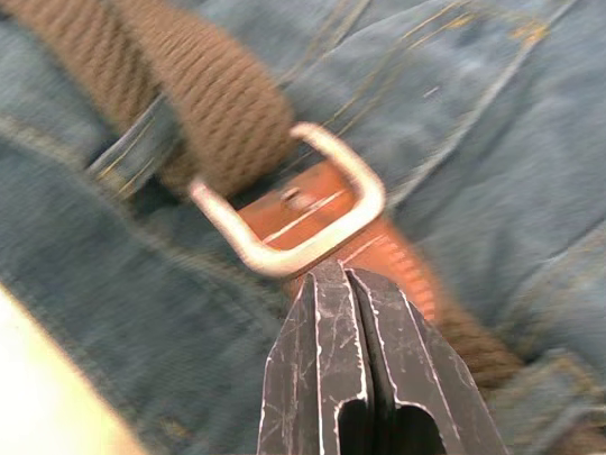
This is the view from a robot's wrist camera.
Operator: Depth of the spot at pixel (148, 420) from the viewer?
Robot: 4.5 inches
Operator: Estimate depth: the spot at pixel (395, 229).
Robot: 5.3 inches
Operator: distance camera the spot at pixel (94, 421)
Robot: 4.7 inches
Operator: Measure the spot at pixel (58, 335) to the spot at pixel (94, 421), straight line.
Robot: 1.0 inches
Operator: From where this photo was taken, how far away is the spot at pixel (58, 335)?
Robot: 4.8 inches
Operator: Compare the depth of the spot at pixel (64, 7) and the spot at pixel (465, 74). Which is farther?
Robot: the spot at pixel (465, 74)
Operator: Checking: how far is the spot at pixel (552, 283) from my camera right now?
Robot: 5.1 inches
